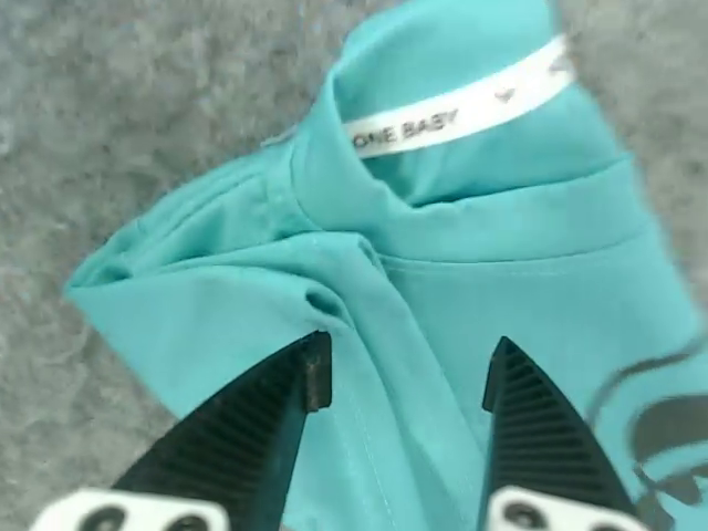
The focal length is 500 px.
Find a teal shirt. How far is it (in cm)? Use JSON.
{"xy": [476, 254], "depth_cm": 12.7}
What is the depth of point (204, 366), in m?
0.129
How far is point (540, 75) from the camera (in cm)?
10.7
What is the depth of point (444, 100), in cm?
10.5
